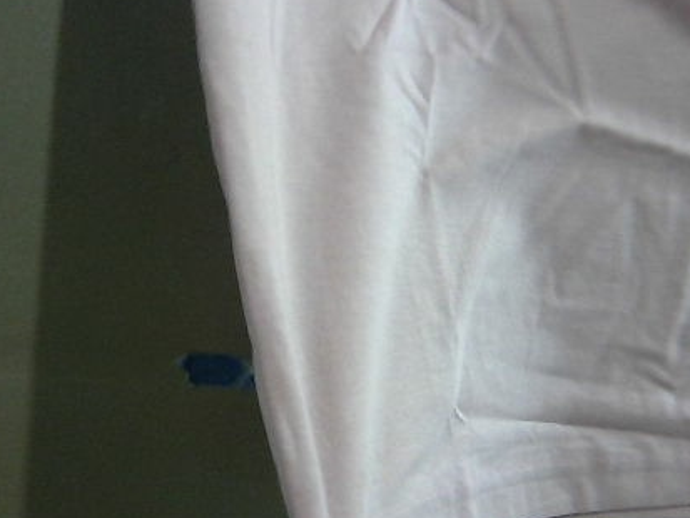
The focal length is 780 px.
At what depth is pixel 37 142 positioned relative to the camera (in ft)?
0.72

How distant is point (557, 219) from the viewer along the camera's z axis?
10.84 inches

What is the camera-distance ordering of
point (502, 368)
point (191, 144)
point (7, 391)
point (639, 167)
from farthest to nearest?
point (639, 167), point (502, 368), point (191, 144), point (7, 391)

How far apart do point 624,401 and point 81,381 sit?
0.19 metres

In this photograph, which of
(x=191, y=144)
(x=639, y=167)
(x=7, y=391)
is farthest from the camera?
(x=639, y=167)

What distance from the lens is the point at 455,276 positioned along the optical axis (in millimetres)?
261

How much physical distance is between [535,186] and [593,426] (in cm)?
8.7

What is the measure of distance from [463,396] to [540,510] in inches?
1.94

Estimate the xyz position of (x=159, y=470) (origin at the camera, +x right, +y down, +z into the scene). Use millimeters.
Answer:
(-55, 63, 226)

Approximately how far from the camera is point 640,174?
288 mm

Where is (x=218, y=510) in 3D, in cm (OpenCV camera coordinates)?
(-3.8, 7.6, 23.1)

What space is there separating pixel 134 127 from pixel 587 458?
0.19 m

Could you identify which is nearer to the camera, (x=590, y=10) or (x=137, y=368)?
(x=137, y=368)

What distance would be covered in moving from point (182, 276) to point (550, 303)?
127mm

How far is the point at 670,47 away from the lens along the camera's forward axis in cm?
29.4

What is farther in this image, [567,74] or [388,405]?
[567,74]

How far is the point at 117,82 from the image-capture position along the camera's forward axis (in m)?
0.23

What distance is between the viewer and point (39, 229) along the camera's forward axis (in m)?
0.22

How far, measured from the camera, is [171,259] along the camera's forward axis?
0.753 feet

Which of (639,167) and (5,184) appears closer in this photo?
(5,184)

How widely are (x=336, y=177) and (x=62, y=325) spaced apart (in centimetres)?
9.4

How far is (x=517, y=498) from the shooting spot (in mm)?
266

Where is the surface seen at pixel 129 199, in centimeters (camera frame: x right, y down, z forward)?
(-6.4, -1.8, 22.6)
